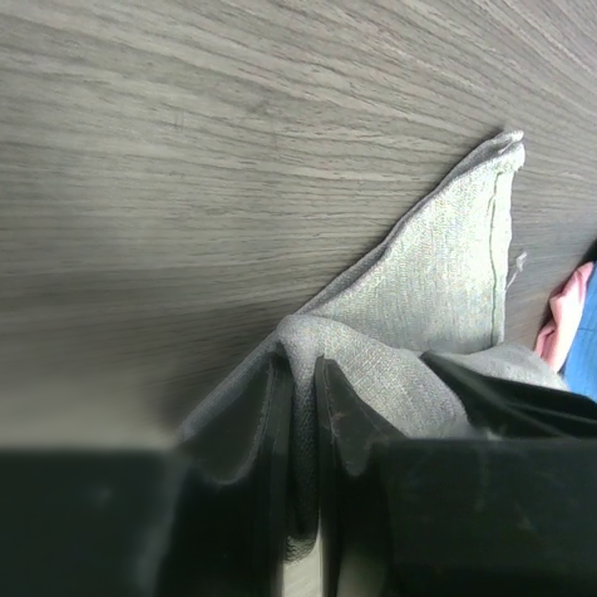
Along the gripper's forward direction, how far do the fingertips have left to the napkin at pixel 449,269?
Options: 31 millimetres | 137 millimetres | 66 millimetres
66 millimetres

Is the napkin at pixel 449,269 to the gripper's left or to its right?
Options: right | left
right

